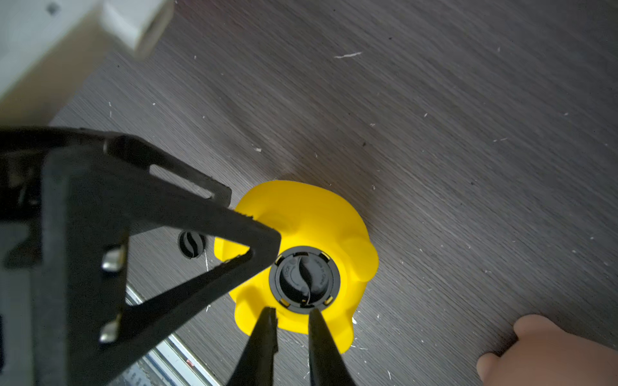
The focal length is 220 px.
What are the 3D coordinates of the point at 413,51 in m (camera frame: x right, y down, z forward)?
(0.096, -0.112, 0.181)

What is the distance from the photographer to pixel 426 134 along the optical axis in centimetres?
18.7

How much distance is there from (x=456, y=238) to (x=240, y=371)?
20.3 centimetres

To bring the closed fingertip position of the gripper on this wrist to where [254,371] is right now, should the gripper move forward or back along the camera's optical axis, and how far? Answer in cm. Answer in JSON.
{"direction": "back", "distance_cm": 3.4}

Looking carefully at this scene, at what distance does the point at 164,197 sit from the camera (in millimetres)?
67

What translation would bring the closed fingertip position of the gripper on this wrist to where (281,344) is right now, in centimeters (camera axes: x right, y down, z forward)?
(-2.2, 11.5, 16.0)

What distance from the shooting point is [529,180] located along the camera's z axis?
172 mm

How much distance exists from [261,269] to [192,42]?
24.5 cm

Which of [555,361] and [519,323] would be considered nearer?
[555,361]

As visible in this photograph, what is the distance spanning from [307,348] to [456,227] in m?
0.197

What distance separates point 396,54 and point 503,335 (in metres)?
0.249

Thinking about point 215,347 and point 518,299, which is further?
point 215,347

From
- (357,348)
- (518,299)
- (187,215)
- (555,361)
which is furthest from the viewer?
(357,348)

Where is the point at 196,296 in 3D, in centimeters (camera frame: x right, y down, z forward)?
(-4.1, 3.8, 8.6)

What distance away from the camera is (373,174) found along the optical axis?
0.203 meters

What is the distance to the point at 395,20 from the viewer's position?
0.596 feet

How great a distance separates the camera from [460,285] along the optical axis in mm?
196

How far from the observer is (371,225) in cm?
21.0

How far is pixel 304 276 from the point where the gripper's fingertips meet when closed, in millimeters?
39

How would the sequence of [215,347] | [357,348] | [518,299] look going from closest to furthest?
[518,299], [357,348], [215,347]

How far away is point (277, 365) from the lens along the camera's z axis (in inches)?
10.26

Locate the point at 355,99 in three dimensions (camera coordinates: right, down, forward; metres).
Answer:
(0.051, -0.081, 0.198)

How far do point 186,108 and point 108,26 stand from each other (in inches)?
6.89

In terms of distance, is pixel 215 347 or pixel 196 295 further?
pixel 215 347

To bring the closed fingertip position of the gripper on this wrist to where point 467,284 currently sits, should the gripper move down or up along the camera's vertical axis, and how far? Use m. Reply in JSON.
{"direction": "down", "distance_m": 0.025}

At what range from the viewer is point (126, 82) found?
26.2cm

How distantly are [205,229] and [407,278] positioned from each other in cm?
19.9
